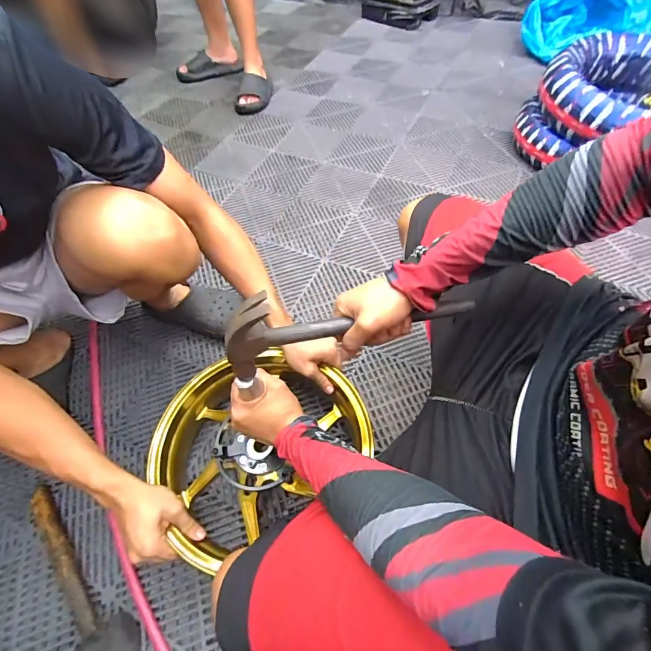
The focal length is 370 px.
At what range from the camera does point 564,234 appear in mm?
370

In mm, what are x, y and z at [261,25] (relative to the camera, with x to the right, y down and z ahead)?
(-319, -1493, 1821)

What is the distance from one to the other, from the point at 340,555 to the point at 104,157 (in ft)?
1.776

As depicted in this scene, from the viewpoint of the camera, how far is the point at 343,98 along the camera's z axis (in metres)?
1.382

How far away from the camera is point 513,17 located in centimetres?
165.2

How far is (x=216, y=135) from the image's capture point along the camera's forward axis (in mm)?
1327

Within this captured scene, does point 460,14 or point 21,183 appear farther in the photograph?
point 460,14

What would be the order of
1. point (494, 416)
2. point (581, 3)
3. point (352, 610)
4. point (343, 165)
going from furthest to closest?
point (581, 3) > point (343, 165) > point (494, 416) > point (352, 610)

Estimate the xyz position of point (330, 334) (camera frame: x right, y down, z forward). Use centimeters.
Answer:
(0.5, 1.0, 42.8)

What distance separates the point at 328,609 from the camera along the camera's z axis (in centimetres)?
35.2

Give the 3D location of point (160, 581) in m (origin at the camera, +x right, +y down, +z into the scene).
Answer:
(-0.265, 0.411, 0.587)

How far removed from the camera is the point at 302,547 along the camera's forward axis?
395 mm

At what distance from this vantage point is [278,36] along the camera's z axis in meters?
1.737

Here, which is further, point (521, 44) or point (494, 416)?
point (521, 44)

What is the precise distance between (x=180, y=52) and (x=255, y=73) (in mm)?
561

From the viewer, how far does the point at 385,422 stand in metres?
0.716

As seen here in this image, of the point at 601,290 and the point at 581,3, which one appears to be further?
the point at 581,3

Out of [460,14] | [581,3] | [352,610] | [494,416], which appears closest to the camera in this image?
[352,610]

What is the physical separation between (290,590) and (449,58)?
6.033 ft

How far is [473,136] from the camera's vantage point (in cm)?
122.1

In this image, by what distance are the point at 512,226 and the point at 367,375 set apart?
1.546ft

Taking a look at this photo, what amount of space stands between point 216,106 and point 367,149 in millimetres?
684

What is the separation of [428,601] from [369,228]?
89.4 cm
